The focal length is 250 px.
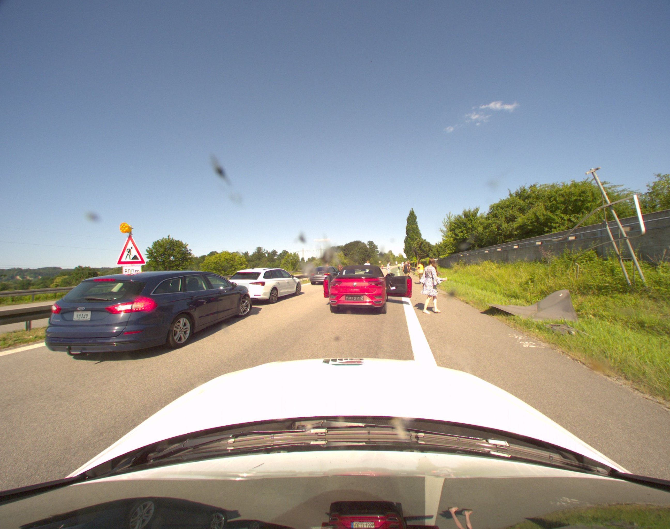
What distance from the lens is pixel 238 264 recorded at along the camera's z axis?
46.9 metres

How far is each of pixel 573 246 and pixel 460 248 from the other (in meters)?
20.4

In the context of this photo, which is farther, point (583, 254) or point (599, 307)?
point (583, 254)

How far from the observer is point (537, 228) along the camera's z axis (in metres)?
15.6

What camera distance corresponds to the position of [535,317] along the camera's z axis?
6.72 metres

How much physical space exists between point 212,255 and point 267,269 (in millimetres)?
41394

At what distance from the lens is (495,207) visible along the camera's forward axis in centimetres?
2021

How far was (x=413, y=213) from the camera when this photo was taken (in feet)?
206

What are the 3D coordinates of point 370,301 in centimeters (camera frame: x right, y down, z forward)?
(90, 110, 734)

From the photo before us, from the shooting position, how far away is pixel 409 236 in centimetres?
6240

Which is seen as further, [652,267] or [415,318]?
[652,267]

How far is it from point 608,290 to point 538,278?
3.35m

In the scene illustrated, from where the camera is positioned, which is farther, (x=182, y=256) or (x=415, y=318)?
(x=182, y=256)

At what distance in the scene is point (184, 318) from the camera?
4984mm

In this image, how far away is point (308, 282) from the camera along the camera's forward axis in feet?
69.6

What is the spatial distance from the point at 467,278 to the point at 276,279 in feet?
46.9

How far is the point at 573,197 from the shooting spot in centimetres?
1325

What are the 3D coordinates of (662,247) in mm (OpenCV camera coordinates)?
(9576, -469, 7427)

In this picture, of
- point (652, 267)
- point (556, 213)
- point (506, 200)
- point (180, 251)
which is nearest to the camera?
point (652, 267)

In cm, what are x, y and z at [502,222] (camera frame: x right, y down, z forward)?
(1305, -321, 2009)

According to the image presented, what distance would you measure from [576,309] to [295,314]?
847 cm

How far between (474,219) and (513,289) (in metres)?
19.0

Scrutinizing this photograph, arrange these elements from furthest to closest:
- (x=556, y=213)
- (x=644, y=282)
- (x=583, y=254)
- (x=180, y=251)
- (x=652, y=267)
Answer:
1. (x=180, y=251)
2. (x=556, y=213)
3. (x=583, y=254)
4. (x=652, y=267)
5. (x=644, y=282)
